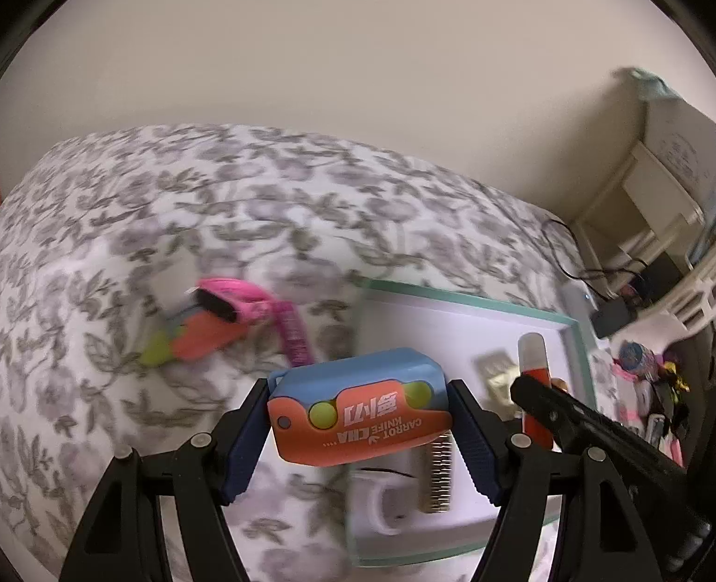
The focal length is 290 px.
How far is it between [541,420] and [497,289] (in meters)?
0.234

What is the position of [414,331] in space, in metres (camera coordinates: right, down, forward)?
(0.054, 0.038, 0.265)

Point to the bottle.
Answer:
(537, 432)

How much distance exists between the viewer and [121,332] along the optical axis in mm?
197

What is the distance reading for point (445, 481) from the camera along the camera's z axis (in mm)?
178

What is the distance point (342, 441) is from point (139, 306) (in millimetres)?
239

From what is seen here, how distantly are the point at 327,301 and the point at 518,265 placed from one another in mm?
274

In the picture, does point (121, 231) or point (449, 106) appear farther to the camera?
point (449, 106)

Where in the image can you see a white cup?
(383, 505)

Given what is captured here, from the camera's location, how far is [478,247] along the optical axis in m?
0.354

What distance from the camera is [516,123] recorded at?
1.316 feet

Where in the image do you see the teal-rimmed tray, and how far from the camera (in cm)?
[471, 303], 27.5 cm

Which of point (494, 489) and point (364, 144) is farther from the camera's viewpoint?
point (364, 144)

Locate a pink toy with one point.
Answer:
(234, 298)

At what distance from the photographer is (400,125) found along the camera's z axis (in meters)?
0.435

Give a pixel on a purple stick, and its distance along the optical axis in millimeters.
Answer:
(293, 334), 229 millimeters

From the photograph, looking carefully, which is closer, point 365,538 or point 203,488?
point 203,488

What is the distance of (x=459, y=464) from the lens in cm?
20.2

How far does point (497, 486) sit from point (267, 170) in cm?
40.0

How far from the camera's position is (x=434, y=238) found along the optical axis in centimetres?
34.4

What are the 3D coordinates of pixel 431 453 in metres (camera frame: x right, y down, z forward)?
(0.057, 0.125, 0.191)

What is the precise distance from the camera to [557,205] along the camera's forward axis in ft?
1.698
